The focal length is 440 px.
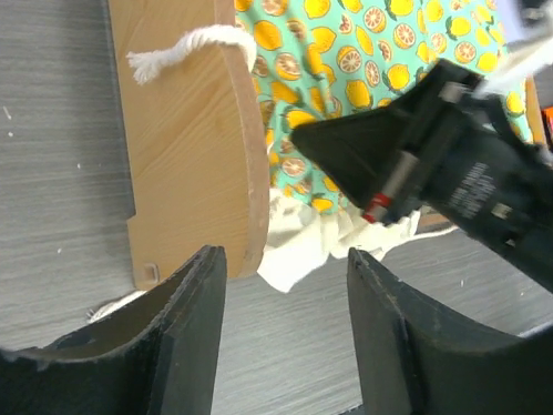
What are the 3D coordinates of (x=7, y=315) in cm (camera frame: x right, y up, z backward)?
(-20.7, -8.3, -34.3)

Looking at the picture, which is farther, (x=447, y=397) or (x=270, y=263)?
(x=270, y=263)

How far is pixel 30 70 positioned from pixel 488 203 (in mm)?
368

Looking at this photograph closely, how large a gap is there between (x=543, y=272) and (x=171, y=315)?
20.5 centimetres

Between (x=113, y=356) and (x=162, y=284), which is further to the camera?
(x=162, y=284)

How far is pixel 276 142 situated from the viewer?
0.313 m

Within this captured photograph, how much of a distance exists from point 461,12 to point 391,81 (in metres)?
0.137

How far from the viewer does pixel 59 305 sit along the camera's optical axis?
0.360 meters

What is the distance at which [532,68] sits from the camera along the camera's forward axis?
0.221 m

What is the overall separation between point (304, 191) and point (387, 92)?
112 millimetres

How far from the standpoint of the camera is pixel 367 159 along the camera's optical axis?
0.910 ft

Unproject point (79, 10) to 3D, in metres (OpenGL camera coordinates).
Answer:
(-0.178, 0.178, -0.394)

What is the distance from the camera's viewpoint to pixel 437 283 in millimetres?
564

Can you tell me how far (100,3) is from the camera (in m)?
0.404

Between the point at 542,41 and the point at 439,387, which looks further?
the point at 542,41

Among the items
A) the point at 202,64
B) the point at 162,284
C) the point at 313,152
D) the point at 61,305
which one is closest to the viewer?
the point at 162,284

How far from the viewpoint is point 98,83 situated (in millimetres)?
394

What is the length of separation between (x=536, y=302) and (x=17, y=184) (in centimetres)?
70.9

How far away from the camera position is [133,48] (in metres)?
0.304

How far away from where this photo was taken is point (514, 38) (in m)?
0.213

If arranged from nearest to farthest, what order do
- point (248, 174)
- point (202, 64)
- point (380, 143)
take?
point (248, 174)
point (202, 64)
point (380, 143)

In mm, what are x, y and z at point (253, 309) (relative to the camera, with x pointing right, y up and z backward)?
(-23, -101, -439)

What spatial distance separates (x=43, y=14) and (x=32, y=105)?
83mm
